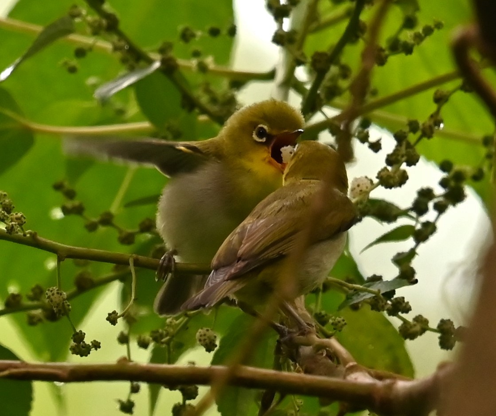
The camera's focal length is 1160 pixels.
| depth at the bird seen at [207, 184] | 19.8 inches |
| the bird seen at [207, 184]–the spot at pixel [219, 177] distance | 0.3 inches |
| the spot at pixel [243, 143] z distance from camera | 20.9 inches |
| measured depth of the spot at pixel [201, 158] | 20.2 inches |
